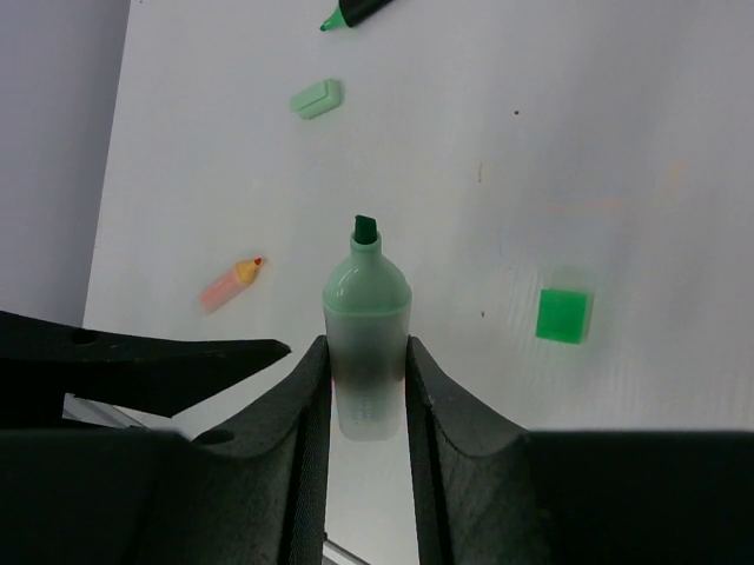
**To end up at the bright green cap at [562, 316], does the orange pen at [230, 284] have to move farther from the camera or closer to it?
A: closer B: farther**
A

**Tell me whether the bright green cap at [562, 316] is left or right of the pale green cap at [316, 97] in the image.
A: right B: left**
A

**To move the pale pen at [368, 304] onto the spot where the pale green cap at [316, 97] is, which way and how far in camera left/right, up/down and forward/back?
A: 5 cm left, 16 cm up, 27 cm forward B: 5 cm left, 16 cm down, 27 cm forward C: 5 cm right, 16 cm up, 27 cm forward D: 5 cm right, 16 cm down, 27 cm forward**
A

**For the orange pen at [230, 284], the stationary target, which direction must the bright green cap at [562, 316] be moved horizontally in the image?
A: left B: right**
A

